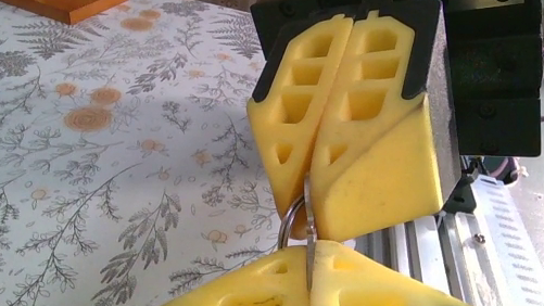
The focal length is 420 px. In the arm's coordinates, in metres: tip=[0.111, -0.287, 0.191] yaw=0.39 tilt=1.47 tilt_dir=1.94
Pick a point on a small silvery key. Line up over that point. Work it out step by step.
Small silvery key: at (311, 251)
Spot straight below the gripper: below the image
Offset right in the image: about -0.002 m
Offset up in the image: about -0.005 m, after correcting for the viewing angle (in raw pixels, the point is above the landing spot)
Image right, in the arm's axes = (cos(yaw), sin(yaw)) = (cos(0.39), sin(0.39)) = (0.925, 0.380)
Image up, in the arm's axes = (-sin(yaw), cos(yaw)) = (-0.380, 0.925)
Move = offset right * image right + offset up * image up = -0.002 * (0.925, 0.380) + (-0.005) * (-0.380, 0.925) = (0.000, -0.005) m
Target = tip + move = (0.111, -0.287) + (0.000, -0.005) = (0.111, -0.292) m
Length of the move = sqrt(0.000^2 + (-0.005)^2) = 0.005 m
Lined up already (within 0.02 m)? 0.005 < 0.02, so yes
